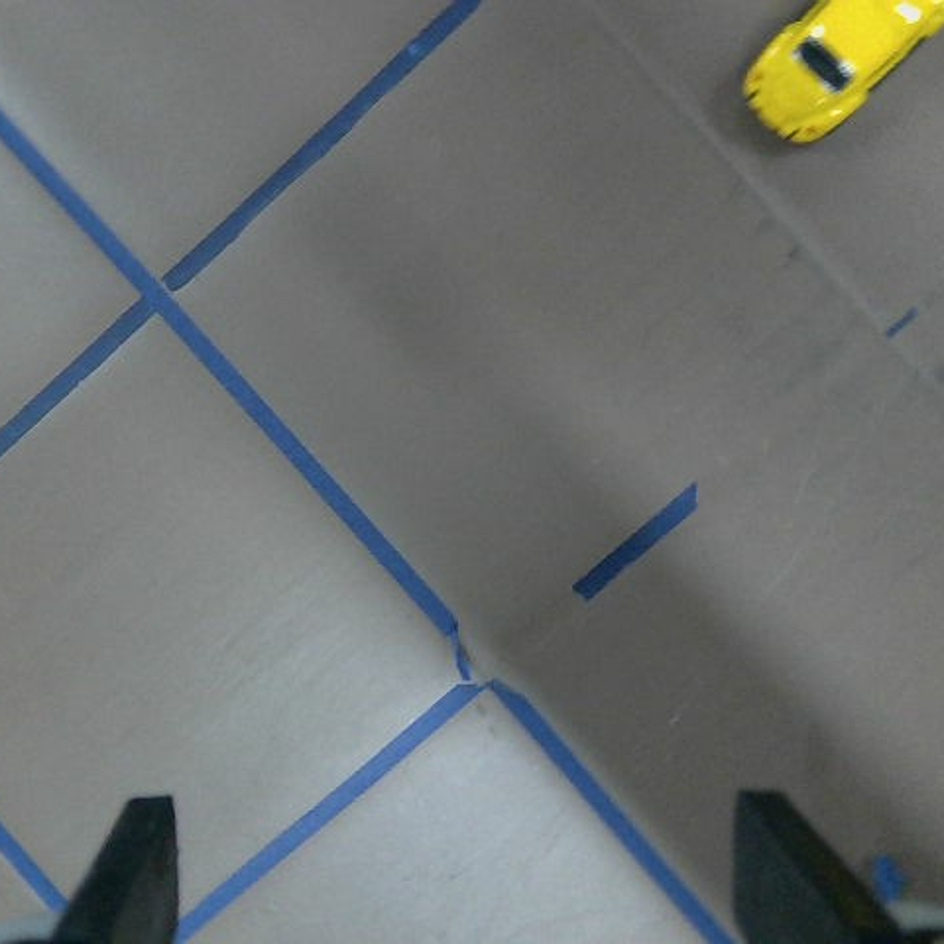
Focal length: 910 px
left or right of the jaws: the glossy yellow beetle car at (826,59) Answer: right
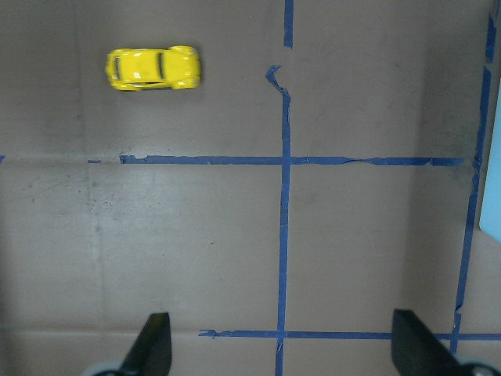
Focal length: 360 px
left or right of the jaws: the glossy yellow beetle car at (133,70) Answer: left
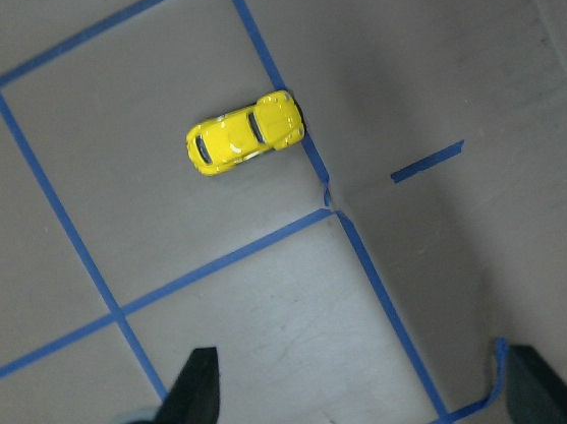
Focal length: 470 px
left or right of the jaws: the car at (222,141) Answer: left
